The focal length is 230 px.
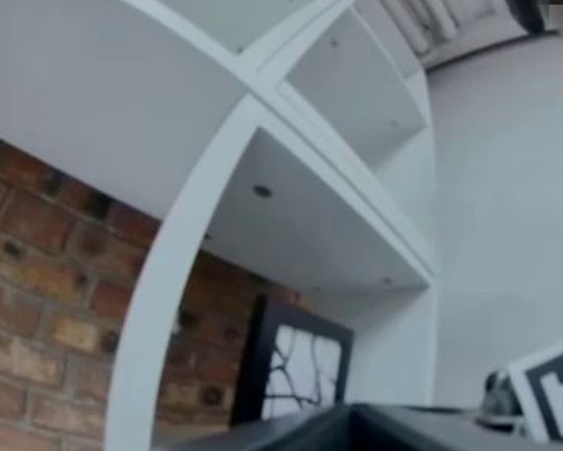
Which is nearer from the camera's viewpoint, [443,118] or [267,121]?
[267,121]

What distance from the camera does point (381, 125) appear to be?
0.439 meters

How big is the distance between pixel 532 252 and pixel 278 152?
81.8cm

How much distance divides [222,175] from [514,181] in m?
1.016

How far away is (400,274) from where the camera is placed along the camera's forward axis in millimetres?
234

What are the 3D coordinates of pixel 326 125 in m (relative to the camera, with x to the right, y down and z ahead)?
(0.029, -0.073, 0.168)

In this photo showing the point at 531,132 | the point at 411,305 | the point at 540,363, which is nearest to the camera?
the point at 540,363

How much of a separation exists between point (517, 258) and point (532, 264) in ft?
0.177

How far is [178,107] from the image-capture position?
0.511ft

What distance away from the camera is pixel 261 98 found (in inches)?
5.42

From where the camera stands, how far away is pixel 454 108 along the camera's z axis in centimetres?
106.8

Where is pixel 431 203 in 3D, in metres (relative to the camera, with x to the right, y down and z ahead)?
(0.221, -0.044, 0.311)

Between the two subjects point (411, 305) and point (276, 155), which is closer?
point (276, 155)

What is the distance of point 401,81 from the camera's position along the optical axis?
1.170ft

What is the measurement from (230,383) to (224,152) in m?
0.387

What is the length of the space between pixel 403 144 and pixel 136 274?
0.512 metres

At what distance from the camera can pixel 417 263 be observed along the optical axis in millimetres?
219

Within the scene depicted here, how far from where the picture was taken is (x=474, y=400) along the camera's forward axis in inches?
14.53

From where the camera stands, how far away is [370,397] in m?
0.217

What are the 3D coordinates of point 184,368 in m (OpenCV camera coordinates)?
(-0.165, 0.210, 0.323)

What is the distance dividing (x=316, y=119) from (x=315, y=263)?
160mm

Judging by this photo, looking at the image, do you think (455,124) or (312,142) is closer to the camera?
(312,142)

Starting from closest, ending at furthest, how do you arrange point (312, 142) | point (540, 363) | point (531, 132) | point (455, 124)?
point (540, 363)
point (312, 142)
point (531, 132)
point (455, 124)
